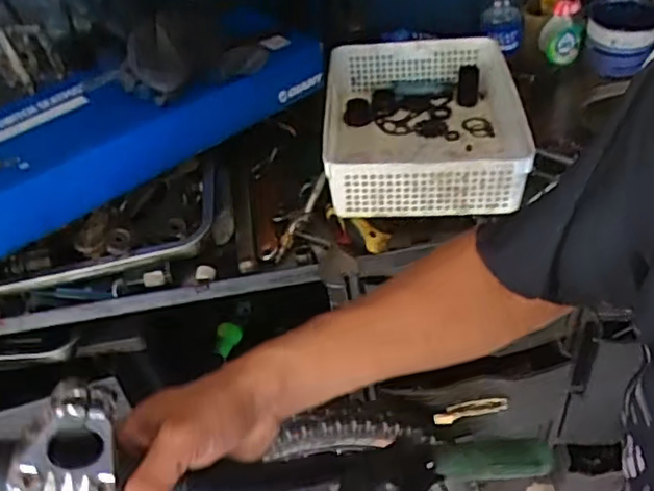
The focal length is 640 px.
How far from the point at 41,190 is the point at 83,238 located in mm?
73

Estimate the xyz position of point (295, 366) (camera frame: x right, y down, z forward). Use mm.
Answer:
(-21, 79, 415)

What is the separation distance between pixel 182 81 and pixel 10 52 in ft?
0.841

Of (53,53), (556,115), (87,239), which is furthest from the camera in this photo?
(556,115)

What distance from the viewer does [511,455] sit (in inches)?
20.67

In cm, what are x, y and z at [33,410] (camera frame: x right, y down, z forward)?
(-38.4, 21.6, 84.4)

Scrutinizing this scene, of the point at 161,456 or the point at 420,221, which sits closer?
the point at 161,456

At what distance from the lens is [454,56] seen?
97.6cm

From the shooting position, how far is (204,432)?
1.220 feet

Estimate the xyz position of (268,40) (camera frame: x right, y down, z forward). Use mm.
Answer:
(-79, -275, 888)

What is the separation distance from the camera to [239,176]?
902 millimetres

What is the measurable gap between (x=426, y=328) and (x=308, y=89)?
0.531 metres

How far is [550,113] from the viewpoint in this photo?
1010 millimetres

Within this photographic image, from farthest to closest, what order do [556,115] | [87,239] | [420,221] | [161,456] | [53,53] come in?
[556,115] > [53,53] > [420,221] > [87,239] > [161,456]

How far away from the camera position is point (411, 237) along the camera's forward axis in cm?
82.1

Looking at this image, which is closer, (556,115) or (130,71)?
(130,71)

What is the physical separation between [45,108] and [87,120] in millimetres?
56

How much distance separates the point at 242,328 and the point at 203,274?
637 mm

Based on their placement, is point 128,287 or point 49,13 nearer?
point 128,287

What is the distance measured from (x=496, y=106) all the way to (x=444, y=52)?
4.69 inches

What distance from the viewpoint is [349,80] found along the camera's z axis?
3.301ft

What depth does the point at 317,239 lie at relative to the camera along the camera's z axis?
0.805 m

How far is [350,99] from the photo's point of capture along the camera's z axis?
0.991 metres
